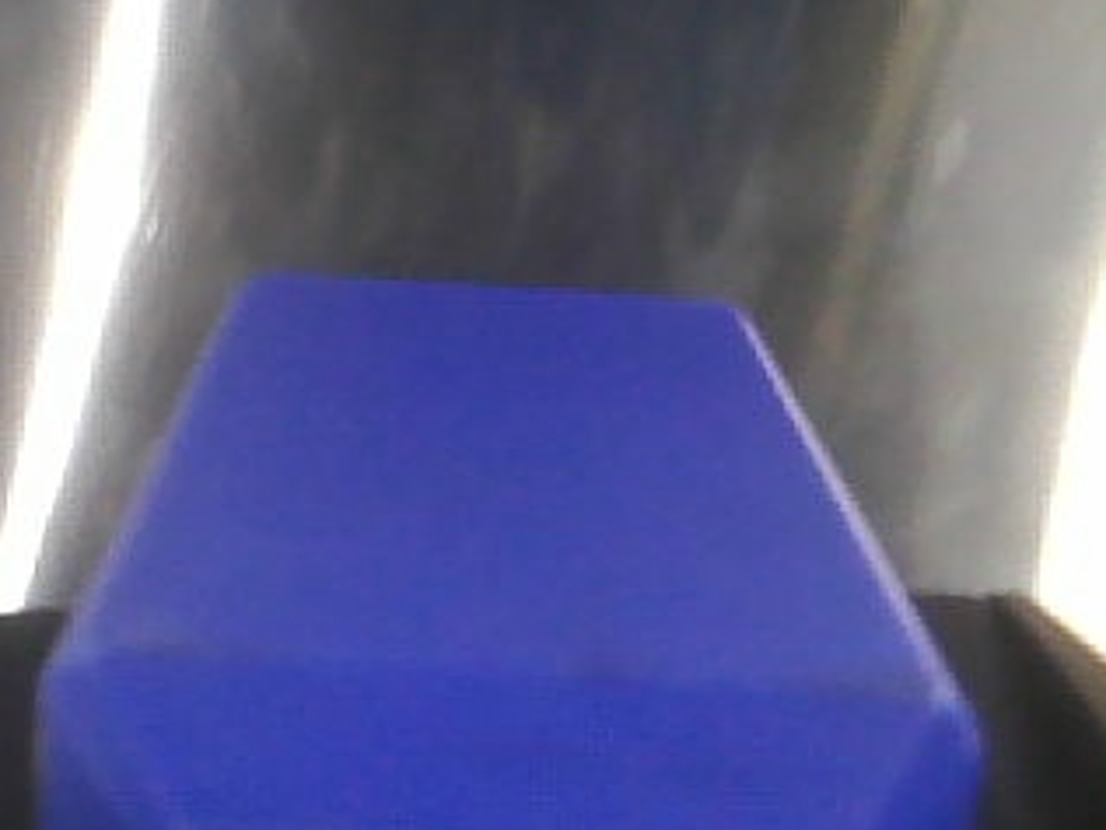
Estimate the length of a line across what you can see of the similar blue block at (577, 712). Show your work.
Actual span ≈ 4.0 cm
Endpoints: (43, 712), (967, 712)
Span in pixels = 967 − 43 = 924 px
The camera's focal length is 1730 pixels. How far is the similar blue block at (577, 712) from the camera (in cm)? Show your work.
Distance from the camera = focal length × actual span ÷ span in pixels = 1730 × 4.0 ÷ 924 = 7.5 cm
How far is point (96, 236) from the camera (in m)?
0.24
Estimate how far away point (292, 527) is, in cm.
8.9
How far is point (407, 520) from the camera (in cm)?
9.1
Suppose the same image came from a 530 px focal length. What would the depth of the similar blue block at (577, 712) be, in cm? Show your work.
Distance from the camera = focal length × actual span ÷ span in pixels = 530 × 4.0 ÷ 924 = 2.3 cm
